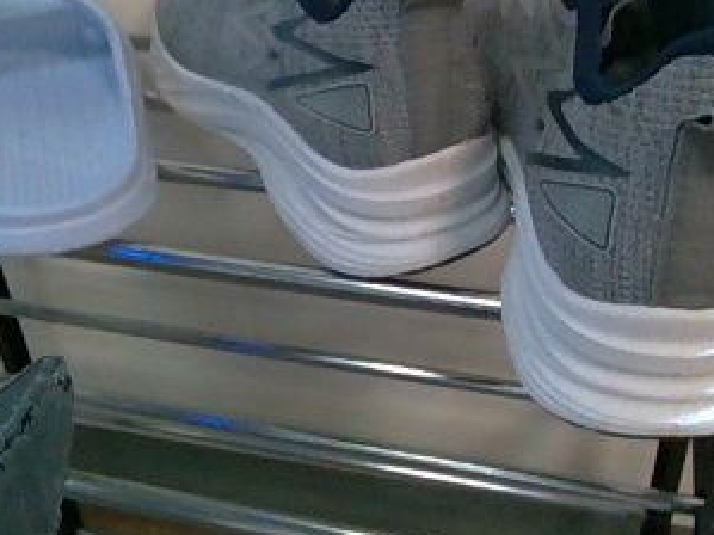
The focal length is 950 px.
estimated 3D distance, the surface at (32, 177) to the surface at (598, 17) ... 27.6 centimeters.
camera depth of the surface at (32, 177) ... 43.2 centimeters.
more remote of the surface at (598, 17) and the surface at (27, 495) ... The surface at (598, 17).
greater camera distance (the surface at (392, 173), the surface at (44, 521)) ... The surface at (392, 173).
the surface at (435, 244) range from camera ... 33.2 centimeters.
the surface at (259, 46) to the surface at (44, 521) straight line ... 25.9 centimeters.
